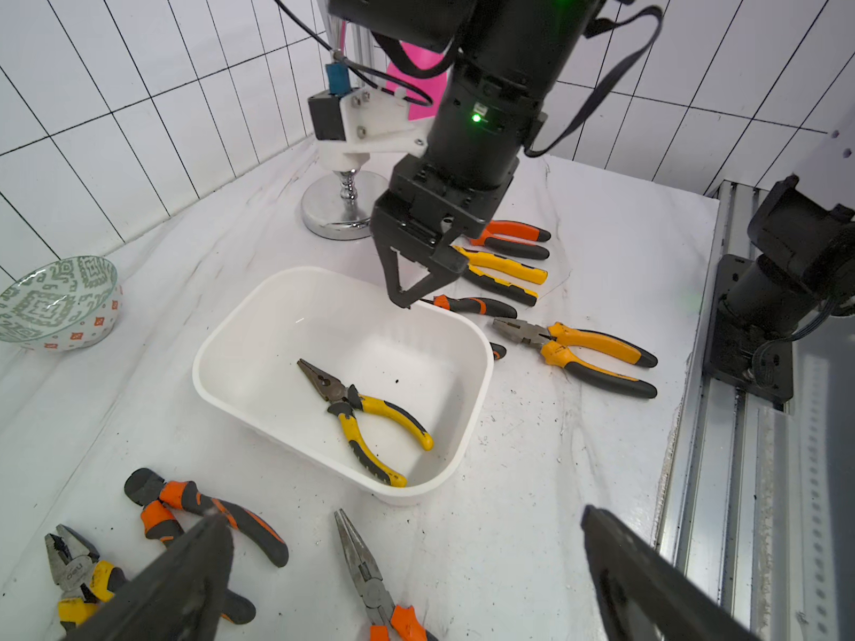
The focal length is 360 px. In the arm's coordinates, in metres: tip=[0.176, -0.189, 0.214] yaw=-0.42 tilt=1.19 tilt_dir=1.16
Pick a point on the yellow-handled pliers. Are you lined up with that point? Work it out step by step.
Yellow-handled pliers: pixel (344, 399)
Spot straight below the gripper: (402, 605)
Error right in the image ≈ -0.052 m
Error up in the image ≈ 0.146 m
Image right, in the arm's axes = (cos(yaw), sin(yaw)) = (cos(-0.42), sin(-0.42)) = (0.913, -0.408)
Image up, in the arm's axes = (-sin(yaw), cos(yaw)) = (0.408, 0.913)
Move = error right · image right + error up · image up = -0.052 · (0.913, -0.408) + 0.146 · (0.408, 0.913) = (0.012, 0.155) m
Goal = tip + move = (0.176, -0.189) + (0.012, 0.155) = (0.188, -0.034) m
Length of the move = √(0.012² + 0.155²) = 0.155 m
Lined up (within 0.02 m)? 0.155 ≥ 0.02, so no
